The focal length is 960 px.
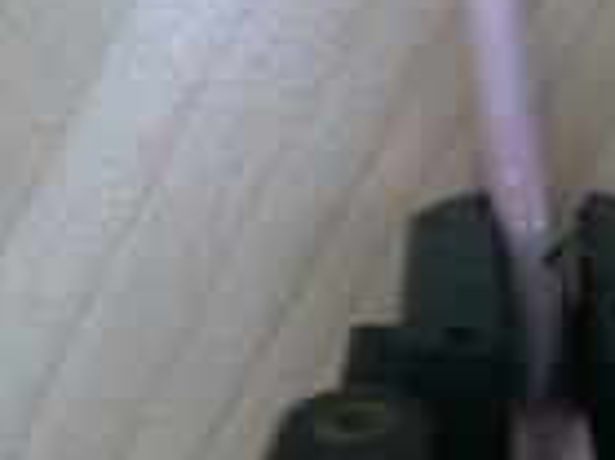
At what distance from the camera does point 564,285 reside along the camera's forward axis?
9.5 cm

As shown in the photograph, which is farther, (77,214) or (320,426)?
(77,214)

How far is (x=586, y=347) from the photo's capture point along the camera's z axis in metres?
0.09

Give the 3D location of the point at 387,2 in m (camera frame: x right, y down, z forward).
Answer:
(0.009, -0.024, 0.105)

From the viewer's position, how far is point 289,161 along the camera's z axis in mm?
110

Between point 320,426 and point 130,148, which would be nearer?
point 320,426

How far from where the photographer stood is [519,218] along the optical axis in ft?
0.32

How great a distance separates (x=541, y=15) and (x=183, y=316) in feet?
0.17

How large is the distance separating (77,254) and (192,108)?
0.070ft

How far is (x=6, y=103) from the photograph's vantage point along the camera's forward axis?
11.3 centimetres

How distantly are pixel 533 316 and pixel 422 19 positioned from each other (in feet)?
0.11

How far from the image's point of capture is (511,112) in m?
0.10

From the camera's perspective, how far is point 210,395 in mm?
116

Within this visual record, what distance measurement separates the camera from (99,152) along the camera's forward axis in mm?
112

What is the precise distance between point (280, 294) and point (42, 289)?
0.089 feet

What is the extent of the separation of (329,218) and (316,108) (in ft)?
0.04

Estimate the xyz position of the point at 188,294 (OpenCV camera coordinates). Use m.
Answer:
(-0.013, 0.008, 0.114)

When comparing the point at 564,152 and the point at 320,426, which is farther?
the point at 564,152

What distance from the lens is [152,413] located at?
117 mm

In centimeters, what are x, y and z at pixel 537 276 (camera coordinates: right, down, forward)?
(2.3, 0.5, 9.4)
